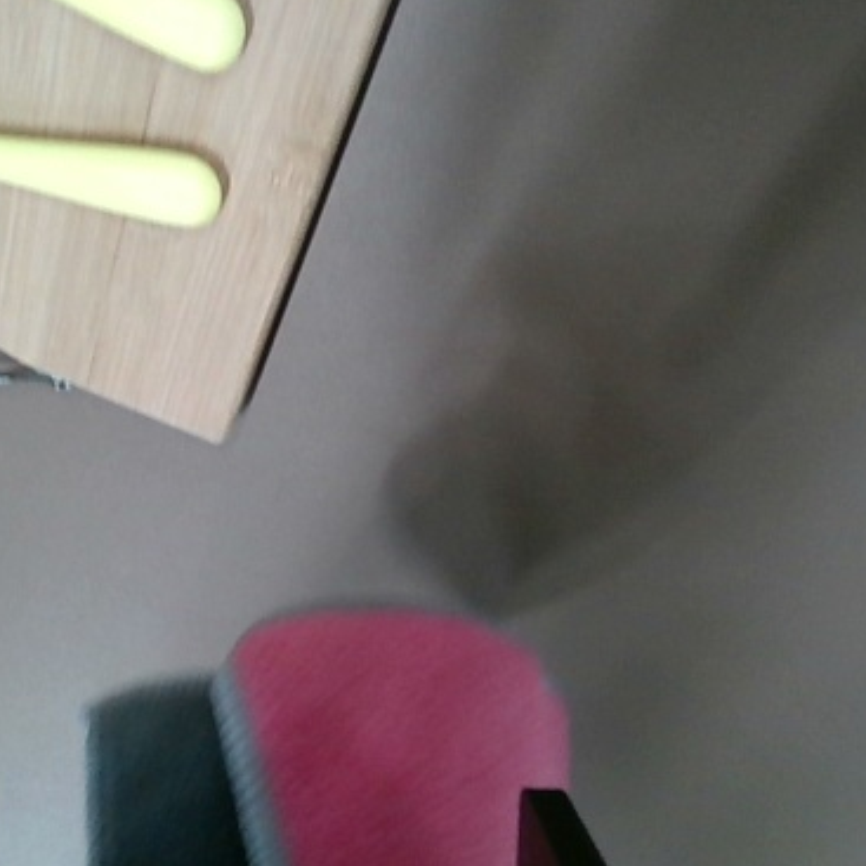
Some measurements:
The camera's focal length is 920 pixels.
Prompt: Would a move to the left bring the gripper in line with the magenta-red cloth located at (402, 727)? (yes/no)
Response: No

Prompt: What distance along the pointing axis separates the jaws from the magenta-red cloth? Give it in mm.
Response: Looks like 46 mm.

